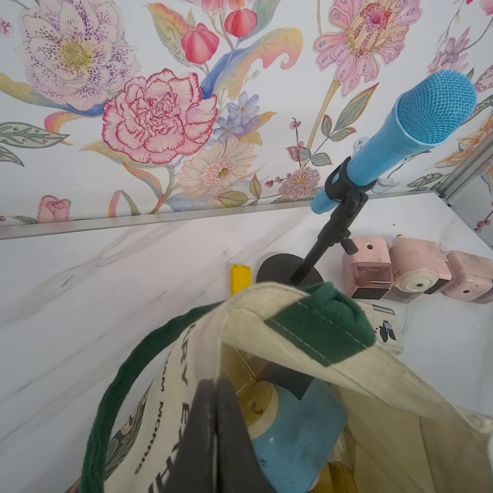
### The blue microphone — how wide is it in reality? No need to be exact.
Roughly 4 cm.

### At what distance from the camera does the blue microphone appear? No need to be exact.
The depth is 20 cm.

